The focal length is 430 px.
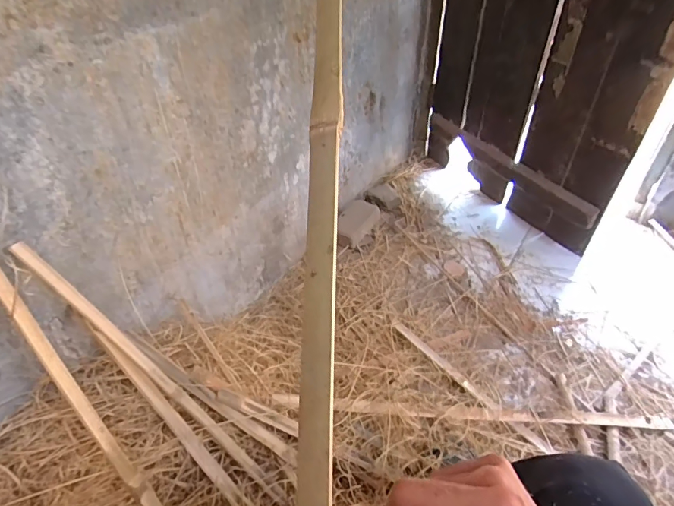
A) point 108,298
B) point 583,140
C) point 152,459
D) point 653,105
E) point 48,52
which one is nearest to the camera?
point 48,52

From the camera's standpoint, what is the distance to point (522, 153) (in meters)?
1.438

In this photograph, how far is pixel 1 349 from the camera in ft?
2.320

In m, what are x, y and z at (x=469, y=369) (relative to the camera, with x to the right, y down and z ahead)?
(0.337, 0.296, 1.082)

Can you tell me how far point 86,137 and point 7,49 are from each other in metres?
0.156

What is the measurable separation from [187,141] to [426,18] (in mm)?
1065

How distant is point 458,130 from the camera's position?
5.428ft

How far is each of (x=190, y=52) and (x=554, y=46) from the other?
992mm

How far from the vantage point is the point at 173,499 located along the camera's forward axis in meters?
0.739

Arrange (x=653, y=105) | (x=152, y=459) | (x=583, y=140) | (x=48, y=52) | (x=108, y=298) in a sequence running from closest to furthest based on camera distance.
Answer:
(x=48, y=52) < (x=152, y=459) < (x=108, y=298) < (x=653, y=105) < (x=583, y=140)

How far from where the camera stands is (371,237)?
1.476 meters

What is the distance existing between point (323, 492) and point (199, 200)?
835 millimetres

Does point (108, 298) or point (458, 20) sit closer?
point (108, 298)

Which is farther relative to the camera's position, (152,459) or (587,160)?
(587,160)

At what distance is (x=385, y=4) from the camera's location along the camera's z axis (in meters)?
1.279

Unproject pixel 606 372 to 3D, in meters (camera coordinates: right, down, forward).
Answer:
(0.678, 0.300, 1.069)

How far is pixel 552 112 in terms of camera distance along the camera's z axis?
1.277 meters

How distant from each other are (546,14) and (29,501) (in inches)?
62.45

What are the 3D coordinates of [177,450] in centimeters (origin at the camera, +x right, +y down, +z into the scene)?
(-28.7, 35.4, 76.5)

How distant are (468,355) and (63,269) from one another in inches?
36.79

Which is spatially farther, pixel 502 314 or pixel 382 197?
pixel 382 197

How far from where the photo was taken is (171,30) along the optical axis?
75.3cm

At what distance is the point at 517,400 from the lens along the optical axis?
1023mm
